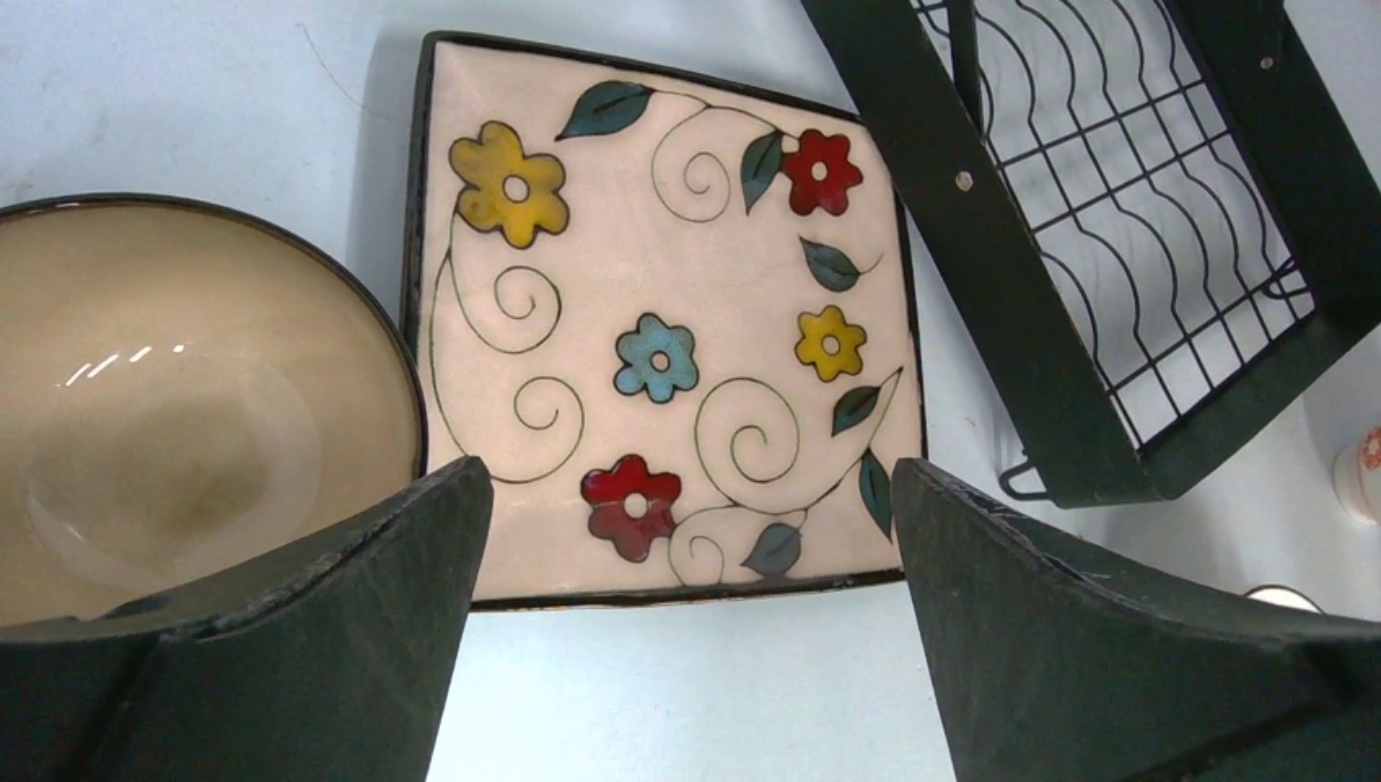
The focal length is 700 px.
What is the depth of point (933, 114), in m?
0.291
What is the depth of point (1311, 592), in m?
0.411
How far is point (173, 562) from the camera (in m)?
0.204
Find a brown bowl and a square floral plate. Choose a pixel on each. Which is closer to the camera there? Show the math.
Brown bowl: at (214, 419), depth ≈ 21.6 cm
Square floral plate: at (658, 305), depth ≈ 28.2 cm
Compare the depths: 21.6 < 28.2
Closer: brown bowl
